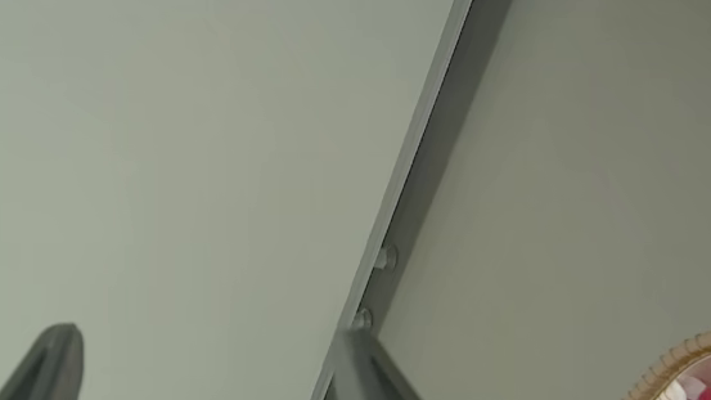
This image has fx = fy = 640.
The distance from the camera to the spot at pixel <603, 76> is 23.8 in.
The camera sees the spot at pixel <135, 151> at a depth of 23.9 in.
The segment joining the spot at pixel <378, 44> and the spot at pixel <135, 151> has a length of 10.2 in.
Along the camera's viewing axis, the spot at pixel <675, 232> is 20.8 in out.
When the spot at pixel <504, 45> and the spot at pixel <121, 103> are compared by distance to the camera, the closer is the spot at pixel <121, 103>.
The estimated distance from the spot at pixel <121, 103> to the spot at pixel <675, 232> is 18.3 in.
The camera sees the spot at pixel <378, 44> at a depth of 26.3 in.
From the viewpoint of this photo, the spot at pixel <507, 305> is 26.2 in away.
